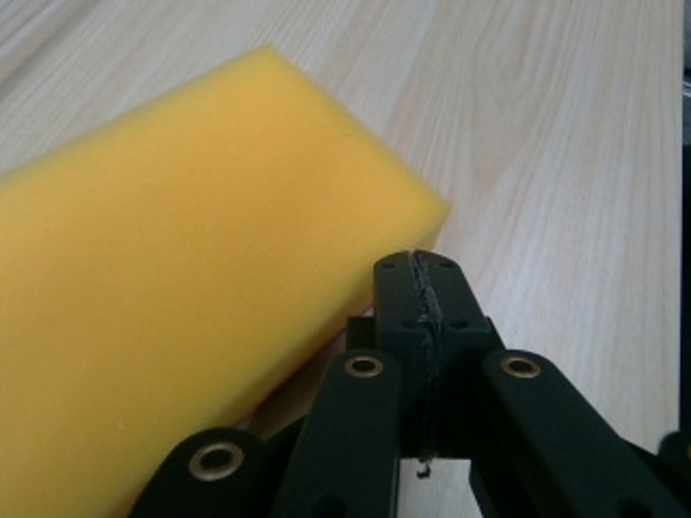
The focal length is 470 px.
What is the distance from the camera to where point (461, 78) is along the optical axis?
6.80 inches

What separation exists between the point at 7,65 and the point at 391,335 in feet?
0.51

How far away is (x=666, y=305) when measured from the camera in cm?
14.1

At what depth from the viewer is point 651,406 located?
0.13m

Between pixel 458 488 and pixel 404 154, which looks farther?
pixel 404 154

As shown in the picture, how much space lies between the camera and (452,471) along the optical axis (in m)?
0.10

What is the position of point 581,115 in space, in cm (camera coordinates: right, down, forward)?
(9.0, -5.4, 17.2)

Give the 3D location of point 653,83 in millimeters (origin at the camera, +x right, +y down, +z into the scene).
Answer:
(127, -73, 185)

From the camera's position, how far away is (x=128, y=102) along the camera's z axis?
0.15 m

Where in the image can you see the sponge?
(130, 301)

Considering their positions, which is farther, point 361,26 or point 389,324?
point 361,26

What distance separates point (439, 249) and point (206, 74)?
0.305 ft

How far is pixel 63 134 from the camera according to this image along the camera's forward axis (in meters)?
0.14

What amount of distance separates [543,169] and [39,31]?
17.5 cm

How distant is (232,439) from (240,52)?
144 mm

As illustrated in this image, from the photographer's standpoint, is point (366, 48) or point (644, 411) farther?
point (366, 48)

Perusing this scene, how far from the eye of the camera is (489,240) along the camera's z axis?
144 millimetres

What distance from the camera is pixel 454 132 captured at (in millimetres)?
161
